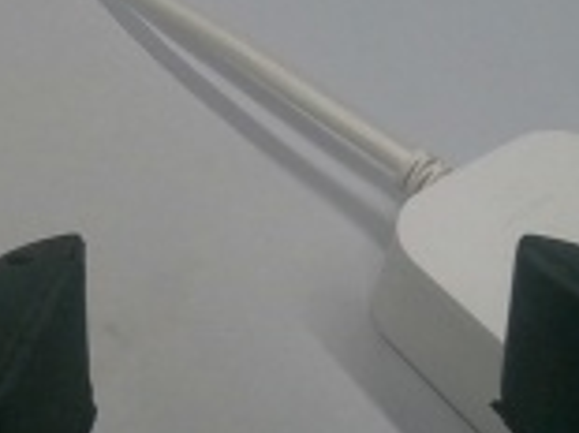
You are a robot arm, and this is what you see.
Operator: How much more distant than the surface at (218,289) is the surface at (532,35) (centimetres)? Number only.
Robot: 8.8
